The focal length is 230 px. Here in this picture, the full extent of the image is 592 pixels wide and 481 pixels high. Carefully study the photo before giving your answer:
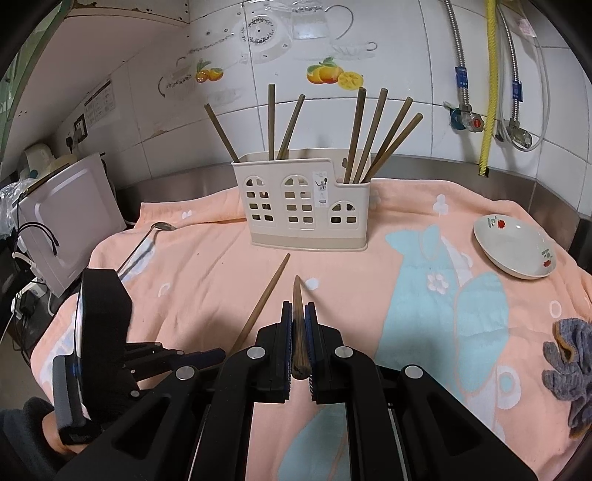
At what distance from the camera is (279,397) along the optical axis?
66 millimetres

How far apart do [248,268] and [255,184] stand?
12.2 cm

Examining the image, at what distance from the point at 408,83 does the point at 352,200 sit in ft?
0.861

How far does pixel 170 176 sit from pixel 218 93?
0.223 metres

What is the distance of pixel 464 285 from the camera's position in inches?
9.77

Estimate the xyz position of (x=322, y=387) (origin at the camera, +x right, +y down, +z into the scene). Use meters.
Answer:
(0.009, 0.045, 0.066)

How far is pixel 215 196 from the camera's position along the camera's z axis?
455 millimetres

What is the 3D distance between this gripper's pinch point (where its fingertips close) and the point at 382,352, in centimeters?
12.9

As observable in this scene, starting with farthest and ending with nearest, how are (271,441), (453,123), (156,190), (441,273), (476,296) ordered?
(156,190)
(453,123)
(441,273)
(476,296)
(271,441)

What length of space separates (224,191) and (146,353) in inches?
14.13

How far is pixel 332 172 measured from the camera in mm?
272

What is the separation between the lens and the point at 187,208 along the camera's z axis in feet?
1.601

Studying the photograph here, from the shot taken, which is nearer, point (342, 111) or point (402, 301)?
point (402, 301)

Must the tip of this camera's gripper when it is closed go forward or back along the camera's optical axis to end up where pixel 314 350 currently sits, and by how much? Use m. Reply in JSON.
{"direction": "back", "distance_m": 0.046}

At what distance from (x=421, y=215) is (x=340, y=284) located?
0.243 m

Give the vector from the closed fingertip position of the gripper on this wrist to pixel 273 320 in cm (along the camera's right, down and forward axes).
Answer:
(-2.5, 4.2, 12.2)

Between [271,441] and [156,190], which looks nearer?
[271,441]

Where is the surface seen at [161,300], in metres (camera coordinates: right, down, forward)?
(-0.197, 0.071, 0.290)

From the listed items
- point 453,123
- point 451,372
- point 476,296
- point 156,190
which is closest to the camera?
point 451,372

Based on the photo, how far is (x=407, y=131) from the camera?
198mm

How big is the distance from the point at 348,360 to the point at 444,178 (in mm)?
425

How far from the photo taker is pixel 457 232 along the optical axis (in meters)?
0.340

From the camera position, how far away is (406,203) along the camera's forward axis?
0.389 meters

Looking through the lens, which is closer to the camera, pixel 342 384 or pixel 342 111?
pixel 342 384

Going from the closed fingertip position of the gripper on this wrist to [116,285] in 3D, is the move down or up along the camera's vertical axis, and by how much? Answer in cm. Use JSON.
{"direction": "up", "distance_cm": 1.8}

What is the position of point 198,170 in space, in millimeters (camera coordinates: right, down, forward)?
(-211, -176, 441)

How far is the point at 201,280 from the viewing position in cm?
31.7
